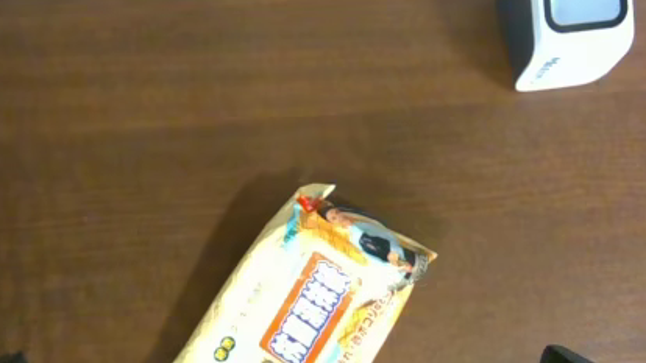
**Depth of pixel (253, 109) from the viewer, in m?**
0.451 meters

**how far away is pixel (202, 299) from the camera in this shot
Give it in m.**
0.403 meters

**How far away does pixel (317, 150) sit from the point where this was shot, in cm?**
44.7 centimeters

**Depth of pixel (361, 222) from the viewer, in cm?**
38.3 centimeters

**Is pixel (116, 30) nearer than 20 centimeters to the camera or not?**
No

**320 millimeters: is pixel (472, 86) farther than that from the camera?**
Yes

